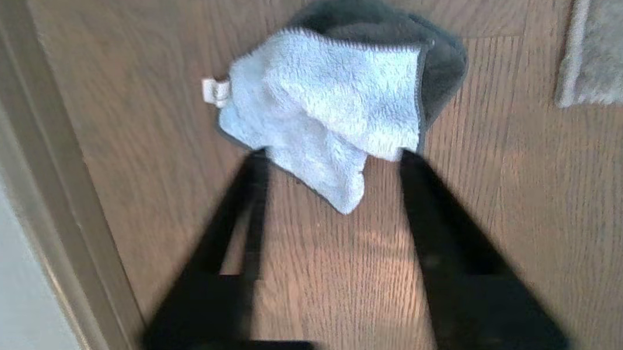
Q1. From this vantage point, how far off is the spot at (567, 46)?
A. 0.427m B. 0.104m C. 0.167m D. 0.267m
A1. D

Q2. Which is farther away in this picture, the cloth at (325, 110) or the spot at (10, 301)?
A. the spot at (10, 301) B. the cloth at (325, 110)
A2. A

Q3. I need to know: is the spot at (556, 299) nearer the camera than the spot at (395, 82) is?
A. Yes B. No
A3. B

